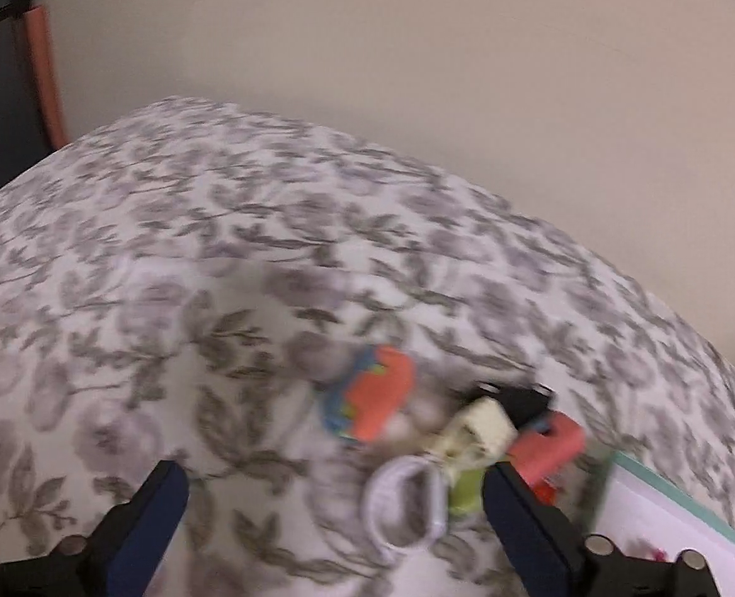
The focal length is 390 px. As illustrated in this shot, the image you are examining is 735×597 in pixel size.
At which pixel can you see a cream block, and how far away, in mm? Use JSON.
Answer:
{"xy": [478, 433], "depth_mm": 197}

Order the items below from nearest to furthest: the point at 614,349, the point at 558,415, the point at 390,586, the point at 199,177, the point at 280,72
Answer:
the point at 390,586, the point at 558,415, the point at 614,349, the point at 199,177, the point at 280,72

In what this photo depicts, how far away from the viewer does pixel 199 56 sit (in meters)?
0.60

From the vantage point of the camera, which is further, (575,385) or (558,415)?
(575,385)

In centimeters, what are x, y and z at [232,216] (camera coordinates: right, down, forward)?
(-13.7, -8.8, 38.0)

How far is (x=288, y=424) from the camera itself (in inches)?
9.41

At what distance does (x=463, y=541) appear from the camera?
0.20 metres

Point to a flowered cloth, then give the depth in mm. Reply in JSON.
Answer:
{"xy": [94, 317], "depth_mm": 272}

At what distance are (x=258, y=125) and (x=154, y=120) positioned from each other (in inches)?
8.26

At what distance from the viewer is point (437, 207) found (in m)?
0.43

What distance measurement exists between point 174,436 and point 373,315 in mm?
176

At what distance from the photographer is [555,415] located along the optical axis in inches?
9.35

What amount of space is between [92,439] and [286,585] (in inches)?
6.51

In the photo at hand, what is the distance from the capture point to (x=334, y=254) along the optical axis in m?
0.35

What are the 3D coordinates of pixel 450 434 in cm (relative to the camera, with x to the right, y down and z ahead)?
(4.8, 7.4, 20.4)

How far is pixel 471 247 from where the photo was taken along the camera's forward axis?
393 mm

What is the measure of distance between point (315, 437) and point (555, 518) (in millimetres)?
182

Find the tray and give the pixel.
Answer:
(712, 556)

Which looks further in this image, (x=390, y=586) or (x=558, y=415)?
(x=558, y=415)

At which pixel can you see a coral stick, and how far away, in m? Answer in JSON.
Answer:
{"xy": [548, 445], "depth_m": 0.216}

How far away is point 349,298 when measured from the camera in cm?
31.8
